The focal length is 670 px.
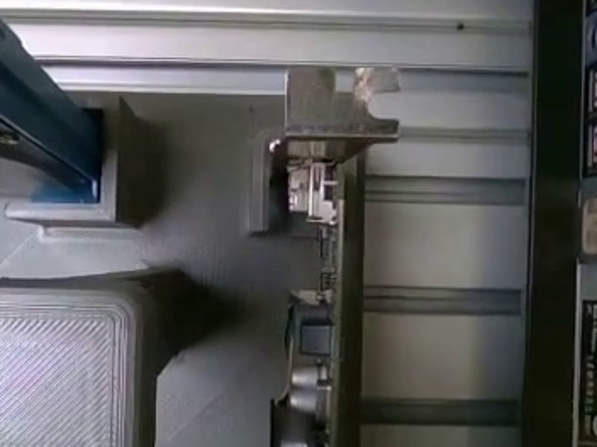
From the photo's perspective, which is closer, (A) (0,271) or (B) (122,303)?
(B) (122,303)

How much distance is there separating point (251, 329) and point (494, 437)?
0.093 metres

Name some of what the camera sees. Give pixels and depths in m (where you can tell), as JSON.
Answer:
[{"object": "gray tray", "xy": [211, 334], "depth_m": 0.226}, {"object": "gpu", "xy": [326, 334]}, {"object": "ribbed gray block", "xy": [48, 385], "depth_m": 0.086}]

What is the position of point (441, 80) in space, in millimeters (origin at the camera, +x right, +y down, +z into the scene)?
(51, -51, 244)

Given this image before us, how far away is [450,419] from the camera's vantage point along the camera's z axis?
0.776ft

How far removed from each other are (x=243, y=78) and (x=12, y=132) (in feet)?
0.388

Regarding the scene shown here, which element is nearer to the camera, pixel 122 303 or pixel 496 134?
pixel 122 303

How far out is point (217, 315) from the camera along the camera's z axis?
0.743 ft

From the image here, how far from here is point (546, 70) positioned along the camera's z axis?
0.750 ft

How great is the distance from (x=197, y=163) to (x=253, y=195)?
4.3 centimetres

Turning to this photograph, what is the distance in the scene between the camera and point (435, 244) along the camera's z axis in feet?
0.788

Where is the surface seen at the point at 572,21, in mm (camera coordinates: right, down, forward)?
(90, -67, 229)

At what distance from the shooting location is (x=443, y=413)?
236 mm

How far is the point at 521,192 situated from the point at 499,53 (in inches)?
1.98

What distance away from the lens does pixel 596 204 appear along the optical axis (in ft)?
0.702

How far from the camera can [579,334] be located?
0.732ft

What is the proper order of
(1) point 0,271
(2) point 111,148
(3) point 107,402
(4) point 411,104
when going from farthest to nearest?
(4) point 411,104
(1) point 0,271
(2) point 111,148
(3) point 107,402

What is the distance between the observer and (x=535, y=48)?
0.230 m
